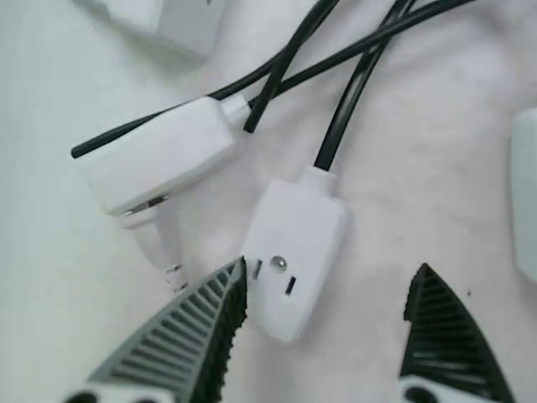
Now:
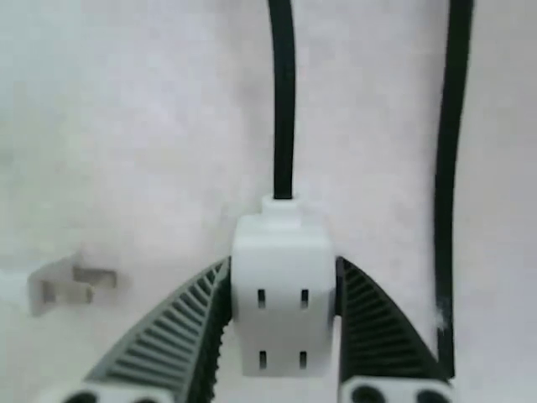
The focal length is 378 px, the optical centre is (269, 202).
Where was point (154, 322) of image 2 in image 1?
on the gripper
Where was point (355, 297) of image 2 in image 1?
on the gripper
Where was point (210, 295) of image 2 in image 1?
on the gripper
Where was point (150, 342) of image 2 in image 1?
on the gripper
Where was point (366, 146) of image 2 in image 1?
out of view
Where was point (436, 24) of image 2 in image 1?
out of view
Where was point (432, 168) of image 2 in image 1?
out of view
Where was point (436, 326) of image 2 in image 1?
out of view
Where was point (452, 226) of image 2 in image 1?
out of view
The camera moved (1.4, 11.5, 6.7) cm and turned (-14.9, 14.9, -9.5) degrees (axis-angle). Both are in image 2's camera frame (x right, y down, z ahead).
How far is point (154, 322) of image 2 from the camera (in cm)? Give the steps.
Same point in image 1: it moves with the camera, so can't triangulate
Depth by eye ≈ 9.2 cm
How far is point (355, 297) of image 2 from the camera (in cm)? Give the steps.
Same point in image 1: it moves with the camera, so can't triangulate
Depth by eye ≈ 10.1 cm
